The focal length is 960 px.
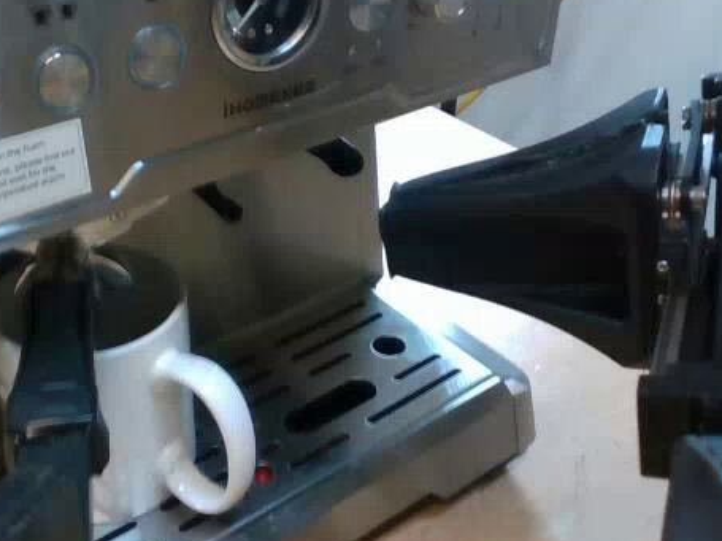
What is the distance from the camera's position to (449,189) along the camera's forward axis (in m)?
0.239

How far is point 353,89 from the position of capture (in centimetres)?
35.0

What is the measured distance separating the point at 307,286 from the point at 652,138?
0.339 m

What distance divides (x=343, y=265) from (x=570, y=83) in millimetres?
1096

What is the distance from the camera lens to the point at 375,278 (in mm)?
578

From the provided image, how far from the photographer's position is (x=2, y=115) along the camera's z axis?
263 millimetres

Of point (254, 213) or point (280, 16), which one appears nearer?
point (280, 16)

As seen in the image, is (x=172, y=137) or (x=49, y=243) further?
(x=49, y=243)

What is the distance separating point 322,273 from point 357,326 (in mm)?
38

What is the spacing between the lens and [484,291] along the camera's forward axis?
239mm

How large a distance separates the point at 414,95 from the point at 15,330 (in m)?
0.177

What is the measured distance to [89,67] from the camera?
0.275 m

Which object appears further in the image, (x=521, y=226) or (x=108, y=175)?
(x=108, y=175)

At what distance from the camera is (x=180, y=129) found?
305mm

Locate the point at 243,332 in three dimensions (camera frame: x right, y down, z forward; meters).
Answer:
(-0.064, 0.034, 0.523)

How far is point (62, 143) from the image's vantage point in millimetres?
279

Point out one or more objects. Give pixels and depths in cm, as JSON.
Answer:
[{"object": "mug", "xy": [148, 364], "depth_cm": 37.5}, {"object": "tabletop", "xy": [568, 538], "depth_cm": 49.3}]

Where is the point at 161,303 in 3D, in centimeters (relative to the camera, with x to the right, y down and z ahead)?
(-8.2, 1.4, 39.1)
